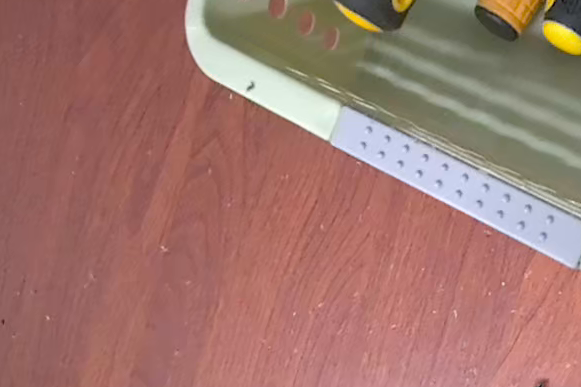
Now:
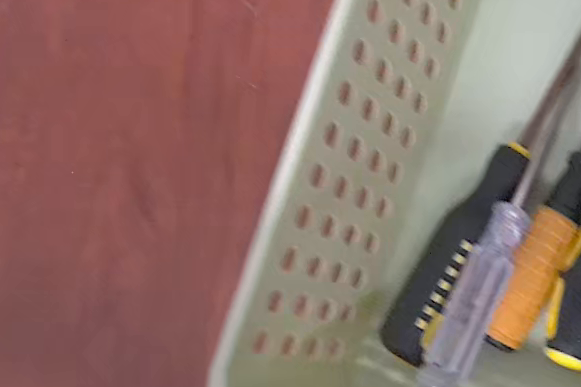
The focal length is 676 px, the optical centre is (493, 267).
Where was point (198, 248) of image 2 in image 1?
out of view
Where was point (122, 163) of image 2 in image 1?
out of view
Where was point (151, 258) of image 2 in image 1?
out of view
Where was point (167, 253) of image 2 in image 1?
out of view
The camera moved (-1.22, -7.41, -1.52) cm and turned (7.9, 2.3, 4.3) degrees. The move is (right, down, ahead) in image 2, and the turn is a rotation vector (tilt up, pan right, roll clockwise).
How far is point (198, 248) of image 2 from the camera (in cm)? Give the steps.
In image 1: out of view, so can't triangulate
Depth by eye ≈ 33.8 cm
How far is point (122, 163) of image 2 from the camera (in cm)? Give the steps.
In image 1: out of view, so can't triangulate
Depth by eye ≈ 35.9 cm
